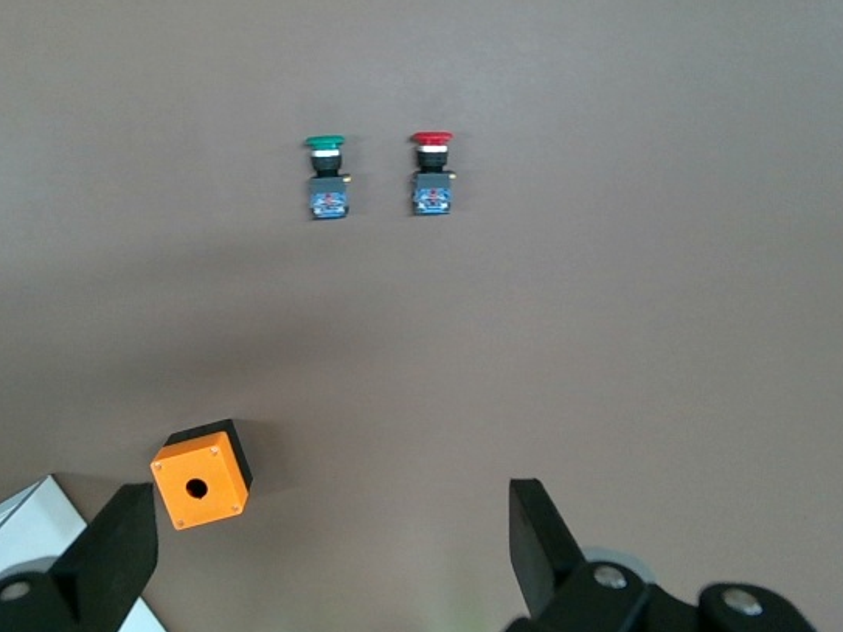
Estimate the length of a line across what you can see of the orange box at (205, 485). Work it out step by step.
Real span ≈ 9.6 cm
Opposite edges: (187, 431), (217, 519)
Span in pixels = √((217 - 187)² + (519 - 431)²) = 93 px
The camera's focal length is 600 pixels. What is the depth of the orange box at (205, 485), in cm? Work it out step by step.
Distance from the camera = focal length · real span / span in pixels = 600 · 9.6 / 93 = 61.9 cm
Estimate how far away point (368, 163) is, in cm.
59.5
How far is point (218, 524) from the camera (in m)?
0.677
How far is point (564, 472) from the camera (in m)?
0.666
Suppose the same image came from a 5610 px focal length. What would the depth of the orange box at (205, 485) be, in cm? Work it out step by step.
Distance from the camera = focal length · real span / span in pixels = 5610 · 9.6 / 93 = 579.1 cm
